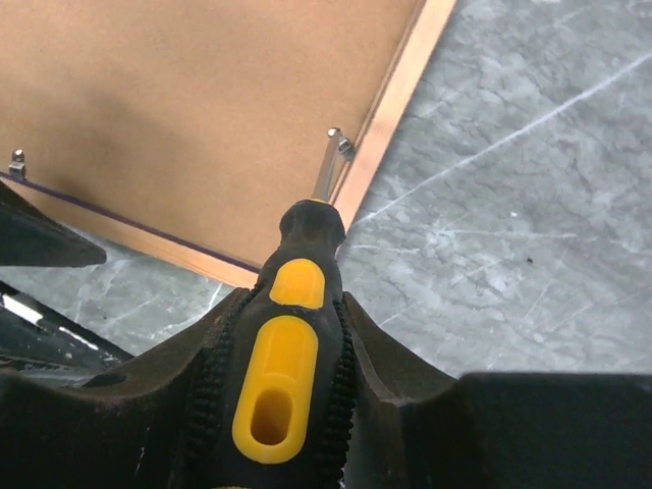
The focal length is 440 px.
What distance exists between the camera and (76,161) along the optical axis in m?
0.267

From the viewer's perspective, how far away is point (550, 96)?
0.271m

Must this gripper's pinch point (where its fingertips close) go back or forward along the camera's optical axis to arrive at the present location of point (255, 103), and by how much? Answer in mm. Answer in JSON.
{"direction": "forward", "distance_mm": 109}

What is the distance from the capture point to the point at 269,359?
8.7 centimetres

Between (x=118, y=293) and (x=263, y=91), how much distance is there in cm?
17.7

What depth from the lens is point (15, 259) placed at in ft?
0.763

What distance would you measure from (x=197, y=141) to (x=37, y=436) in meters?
0.244

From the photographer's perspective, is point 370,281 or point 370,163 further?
point 370,281

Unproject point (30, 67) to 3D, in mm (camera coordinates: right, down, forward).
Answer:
(-172, -103, 247)

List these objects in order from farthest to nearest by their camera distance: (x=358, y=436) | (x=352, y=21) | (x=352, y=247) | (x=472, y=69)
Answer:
(x=352, y=247)
(x=472, y=69)
(x=352, y=21)
(x=358, y=436)

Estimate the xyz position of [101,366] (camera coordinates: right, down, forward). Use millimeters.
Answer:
(-173, 94, 333)

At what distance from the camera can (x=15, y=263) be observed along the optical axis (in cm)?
23.5

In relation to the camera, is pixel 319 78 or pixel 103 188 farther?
pixel 103 188

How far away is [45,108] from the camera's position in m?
0.255

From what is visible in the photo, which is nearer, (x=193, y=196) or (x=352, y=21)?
(x=352, y=21)

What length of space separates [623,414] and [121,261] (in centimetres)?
31.6

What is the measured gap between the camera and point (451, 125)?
27.6cm

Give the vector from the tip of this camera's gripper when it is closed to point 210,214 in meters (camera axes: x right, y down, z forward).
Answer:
(-0.063, -0.037, 0.133)

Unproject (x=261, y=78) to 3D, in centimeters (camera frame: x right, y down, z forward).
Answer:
(-3.8, -9.5, 25.3)

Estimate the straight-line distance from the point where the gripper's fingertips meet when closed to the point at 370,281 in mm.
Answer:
169

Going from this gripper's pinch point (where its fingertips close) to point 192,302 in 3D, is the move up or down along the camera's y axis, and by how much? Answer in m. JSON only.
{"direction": "down", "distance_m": 0.024}

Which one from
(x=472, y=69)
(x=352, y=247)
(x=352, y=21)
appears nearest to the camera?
(x=352, y=21)

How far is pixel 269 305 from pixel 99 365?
294mm

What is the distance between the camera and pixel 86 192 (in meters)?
0.275

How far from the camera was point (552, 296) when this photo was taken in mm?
321

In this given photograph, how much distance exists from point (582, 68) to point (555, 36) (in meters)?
0.026

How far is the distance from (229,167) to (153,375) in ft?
0.690
